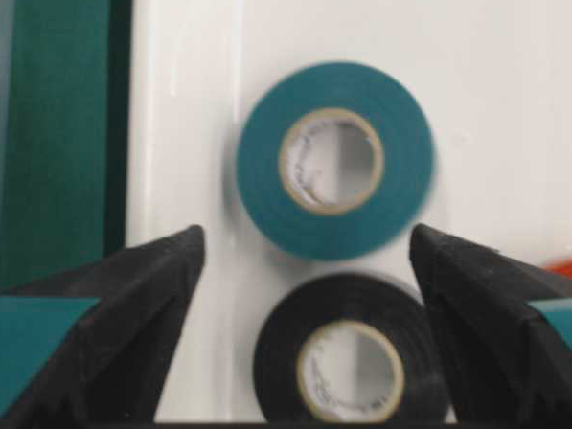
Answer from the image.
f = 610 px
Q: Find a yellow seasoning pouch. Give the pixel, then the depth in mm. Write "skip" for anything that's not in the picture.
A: skip
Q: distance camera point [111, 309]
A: 103 mm
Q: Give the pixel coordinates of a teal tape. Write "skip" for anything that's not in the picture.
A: [336, 173]
